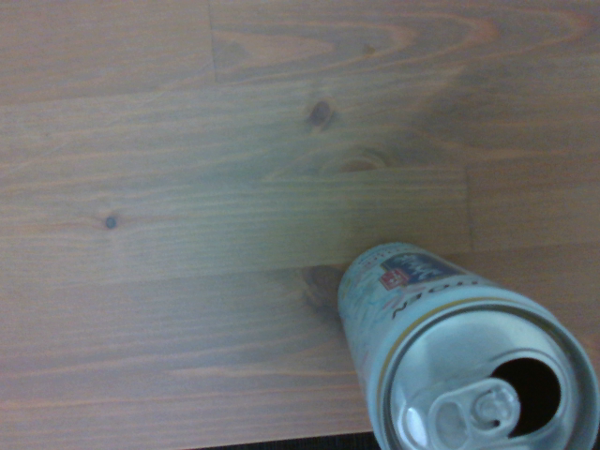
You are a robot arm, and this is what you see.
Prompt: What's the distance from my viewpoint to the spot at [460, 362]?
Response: Maybe 13.9 cm.

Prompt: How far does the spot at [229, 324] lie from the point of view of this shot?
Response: Close to 27.4 cm.

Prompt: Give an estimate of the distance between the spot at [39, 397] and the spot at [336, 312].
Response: About 14.8 cm, straight-line.

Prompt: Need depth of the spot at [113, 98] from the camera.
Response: Depth: 26.7 cm.

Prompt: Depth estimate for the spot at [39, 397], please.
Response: The camera is 27.5 cm from the spot at [39, 397].

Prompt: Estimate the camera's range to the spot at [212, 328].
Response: Approximately 27.4 cm.

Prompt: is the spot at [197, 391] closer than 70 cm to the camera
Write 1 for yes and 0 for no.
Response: 1

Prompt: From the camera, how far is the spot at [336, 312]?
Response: It's 27.5 cm away.

